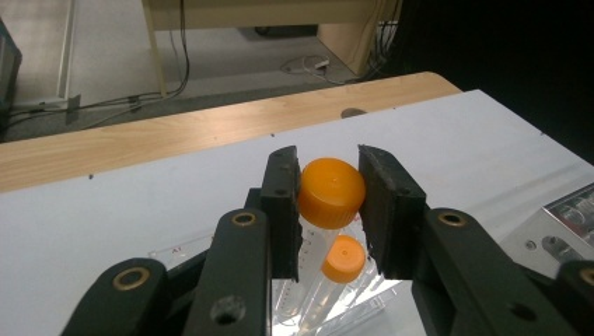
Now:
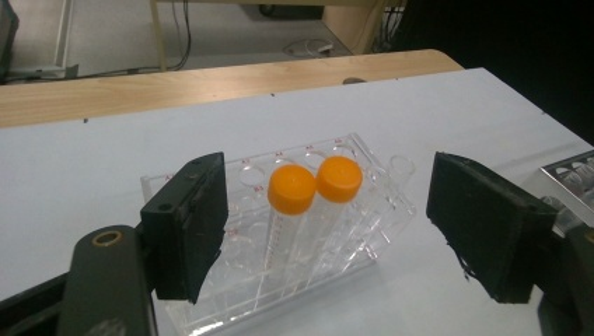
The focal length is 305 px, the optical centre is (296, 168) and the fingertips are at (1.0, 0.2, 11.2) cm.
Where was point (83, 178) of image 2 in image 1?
[90, 239]
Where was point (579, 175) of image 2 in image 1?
[582, 213]
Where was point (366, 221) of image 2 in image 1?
[370, 281]
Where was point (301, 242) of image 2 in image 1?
[307, 307]
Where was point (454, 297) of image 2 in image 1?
out of view
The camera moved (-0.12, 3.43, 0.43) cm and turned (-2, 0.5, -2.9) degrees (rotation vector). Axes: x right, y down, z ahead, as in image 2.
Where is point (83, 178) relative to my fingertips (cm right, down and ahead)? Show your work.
Match in image 1: (90, 239)
Lens distortion: small
With the camera's turn undone = (90, 239) rotated by (2, -0.5, 2.9) degrees = (84, 218)
Disparity in y = 218 - 178 = 40 px
Pixels from centre = 218 - 168 = 50 px
Depth = (focal length * move down - pixels from centre * move ahead) / disparity = (305 * 3.43 - 50 * 0.43) / 40 = (1046.15 - 21.5) / 40 = 1024.65 / 40 = 25.6 cm
Right of the camera: about -18.1 cm
Down from the camera: about 0.9 cm
Offset = (right, down, depth) - fingertips = (-18.1, 0.9, 25.6) - (1.0, 0.2, 11.2) = (-19.1, 0.7, 14.4) cm
Between the fingers? no
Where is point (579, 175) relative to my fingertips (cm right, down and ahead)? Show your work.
Match in image 1: (582, 213)
Lens distortion: small
With the camera's turn undone = (582, 213) rotated by (2, -0.5, 2.9) degrees = (573, 216)
Disparity in y = 216 - 175 = 41 px
Pixels from centre = 216 - 168 = 48 px
Depth = (focal length * move down - pixels from centre * move ahead) / disparity = (305 * 3.43 - 48 * 0.43) / 41 = (1046.15 - 20.64) / 41 = 1025.51 / 41 = 25.0 cm
Right of the camera: about 23.4 cm
Down from the camera: about 0.6 cm
Offset = (right, down, depth) - fingertips = (23.4, 0.6, 25.0) - (1.0, 0.2, 11.2) = (22.4, 0.4, 13.8) cm
Between the fingers? no
